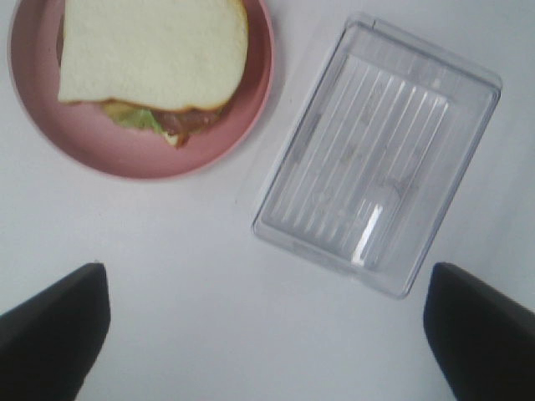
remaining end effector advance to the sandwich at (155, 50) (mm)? 216 millimetres along the approach axis.
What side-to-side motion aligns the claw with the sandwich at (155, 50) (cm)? Should be 7.6 centimetres to the left.
